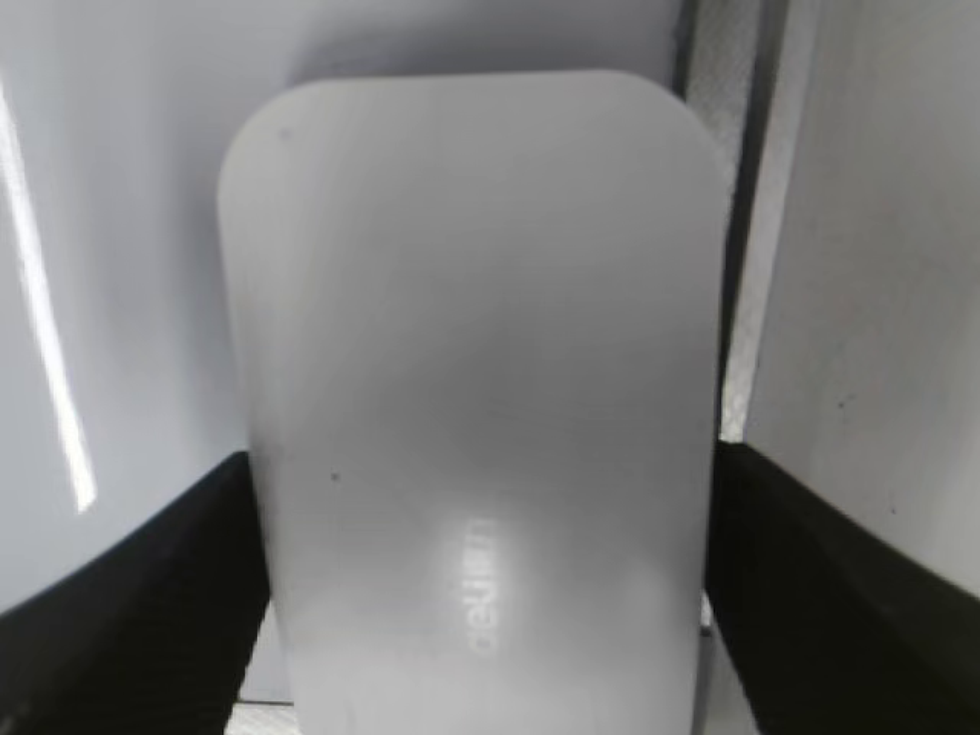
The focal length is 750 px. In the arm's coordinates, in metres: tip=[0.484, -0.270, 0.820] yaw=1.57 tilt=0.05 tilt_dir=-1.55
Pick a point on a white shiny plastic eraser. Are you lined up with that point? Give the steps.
White shiny plastic eraser: pixel (473, 412)
Going straight down, the gripper lands at: (486, 497)
Gap right in the image ≈ -0.001 m
Gap up in the image ≈ 0.024 m
Image right, in the arm's axes = (cos(yaw), sin(yaw)) = (cos(1.57), sin(1.57)) = (0.001, 1.000)
Image up, in the arm's axes = (-sin(yaw), cos(yaw)) = (-1.000, 0.001)
Move = gap right × image right + gap up × image up = -0.001 × (0.001, 1.000) + 0.024 × (-1.000, 0.001) = (-0.024, -0.001) m
Goal = tip + move = (0.484, -0.270) + (-0.024, -0.001) = (0.460, -0.271) m
Length of the move = √((-0.024)² + (-0.001)²) = 0.024 m
Lined up (within 0.02 m)? 0.024 ≥ 0.02, so no
